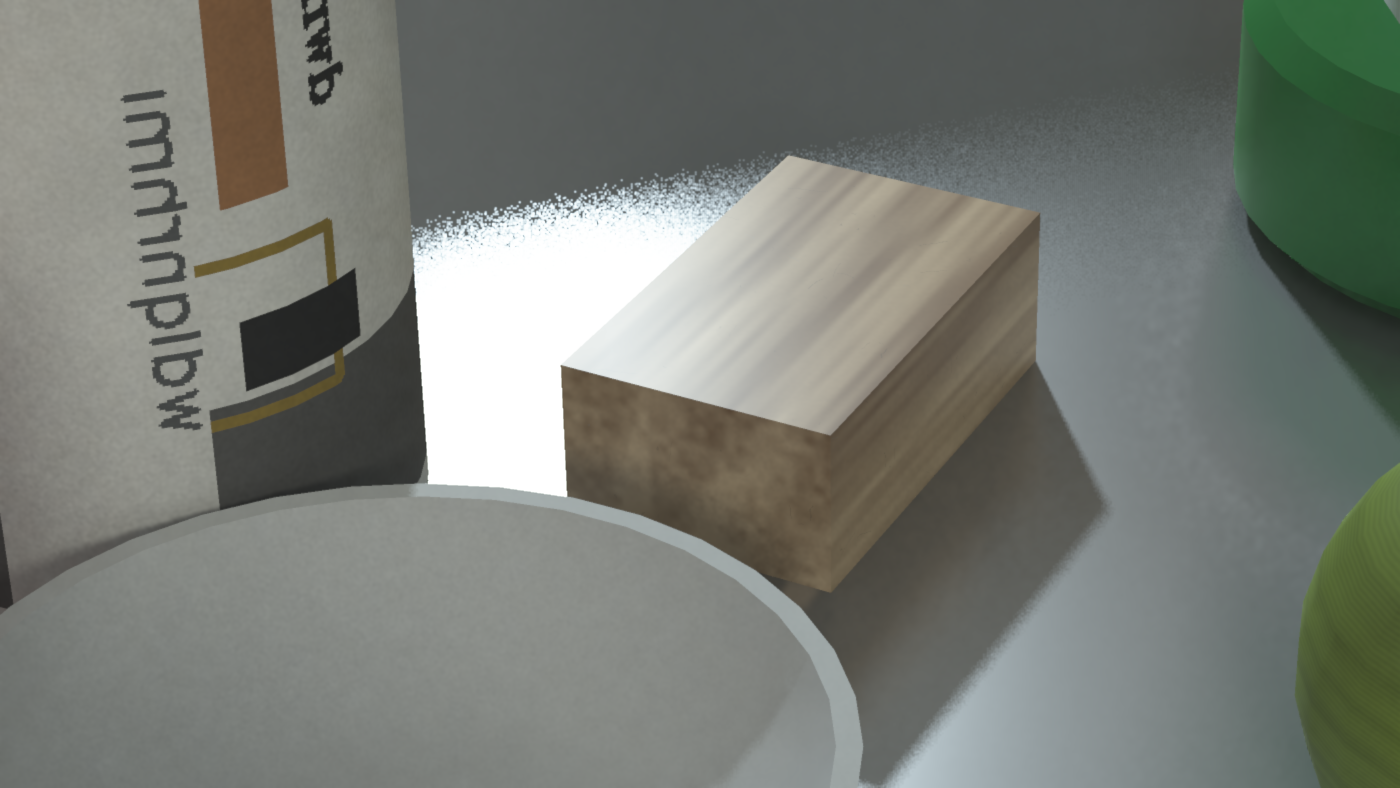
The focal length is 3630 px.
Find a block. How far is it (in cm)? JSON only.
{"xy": [805, 366], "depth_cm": 46.9}
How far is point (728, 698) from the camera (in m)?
0.424
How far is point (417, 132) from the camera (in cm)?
58.0
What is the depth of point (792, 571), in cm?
46.8
